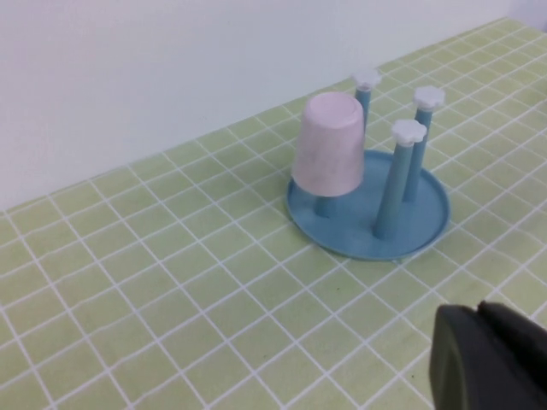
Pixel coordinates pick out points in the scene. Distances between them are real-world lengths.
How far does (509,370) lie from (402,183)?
0.44 meters

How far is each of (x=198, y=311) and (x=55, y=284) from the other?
14.5 centimetres

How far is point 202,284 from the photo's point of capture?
51.5 cm

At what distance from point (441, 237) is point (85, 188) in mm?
411

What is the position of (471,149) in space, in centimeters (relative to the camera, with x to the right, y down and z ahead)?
(26.1, -8.0, 69.4)

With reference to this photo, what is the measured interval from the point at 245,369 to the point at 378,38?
1.884ft

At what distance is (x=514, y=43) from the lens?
0.93 metres

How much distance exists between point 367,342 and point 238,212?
0.21 meters

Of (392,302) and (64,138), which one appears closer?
(392,302)

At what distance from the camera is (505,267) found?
546mm

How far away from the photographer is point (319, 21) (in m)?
0.71

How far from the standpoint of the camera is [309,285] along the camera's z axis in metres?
0.52

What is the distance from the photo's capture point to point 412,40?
2.856 ft

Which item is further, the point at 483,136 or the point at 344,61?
the point at 344,61

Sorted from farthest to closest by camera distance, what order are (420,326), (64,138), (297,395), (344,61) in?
(344,61) > (64,138) > (420,326) > (297,395)

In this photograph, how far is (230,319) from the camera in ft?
1.59

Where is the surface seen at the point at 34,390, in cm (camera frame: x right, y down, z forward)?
(-19.7, 14.9, 43.0)

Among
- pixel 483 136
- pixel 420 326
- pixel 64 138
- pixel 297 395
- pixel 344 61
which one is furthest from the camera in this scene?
pixel 344 61

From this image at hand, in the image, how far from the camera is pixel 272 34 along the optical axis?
67.6cm

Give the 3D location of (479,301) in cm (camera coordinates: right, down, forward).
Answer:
(20.1, 9.0, 51.3)

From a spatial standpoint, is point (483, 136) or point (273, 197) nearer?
point (273, 197)

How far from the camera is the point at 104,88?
0.57 meters

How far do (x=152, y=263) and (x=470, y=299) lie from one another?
1.050 feet
